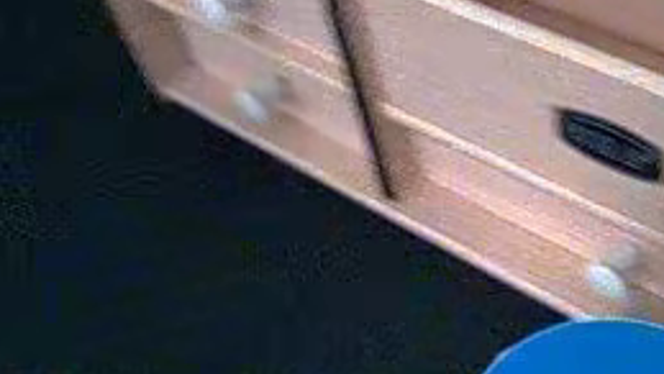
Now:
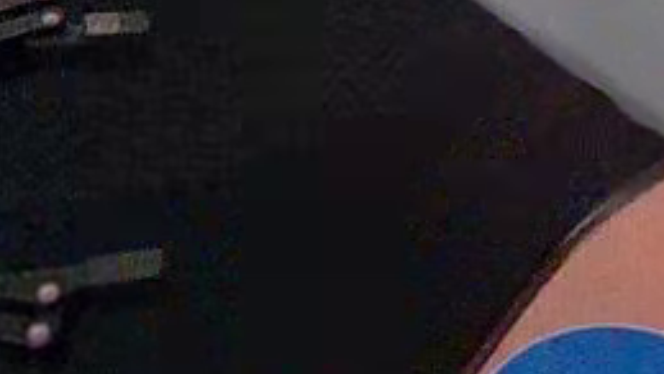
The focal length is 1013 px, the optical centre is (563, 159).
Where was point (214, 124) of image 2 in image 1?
out of view
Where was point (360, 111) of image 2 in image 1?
out of view
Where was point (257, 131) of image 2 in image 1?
out of view
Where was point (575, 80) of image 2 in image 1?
out of view
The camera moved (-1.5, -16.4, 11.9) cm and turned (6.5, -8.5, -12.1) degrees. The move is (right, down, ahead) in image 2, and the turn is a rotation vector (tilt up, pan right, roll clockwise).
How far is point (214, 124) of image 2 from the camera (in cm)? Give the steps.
In image 1: out of view, so can't triangulate
Estimated depth ≈ 48.4 cm
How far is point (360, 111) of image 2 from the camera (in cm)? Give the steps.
In image 1: out of view, so can't triangulate
Estimated depth ≈ 49.2 cm
